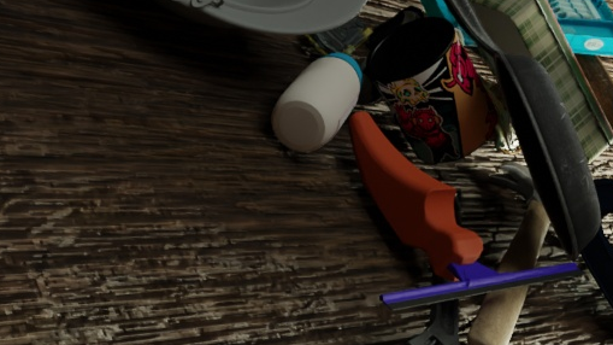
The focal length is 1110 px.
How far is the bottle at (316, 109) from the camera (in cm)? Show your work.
Edge pixels: (355, 59), (282, 144)
Physical size parallel to the image plane: about 8.9 cm
Size in the image = sqrt((355 - 282)^2 + (144 - 59)^2) = 112 px
Depth = focal length * physical size / size in the image = 1110 * 8.9 / 112 = 88.2 cm
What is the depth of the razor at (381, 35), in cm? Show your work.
Edge pixels: (411, 6), (358, 104)
Physical size parallel to the image plane: about 10.4 cm
Size in the image = sqrt((411 - 358)^2 + (104 - 6)^2) = 111 px
Depth = focal length * physical size / size in the image = 1110 * 10.4 / 111 = 104.0 cm
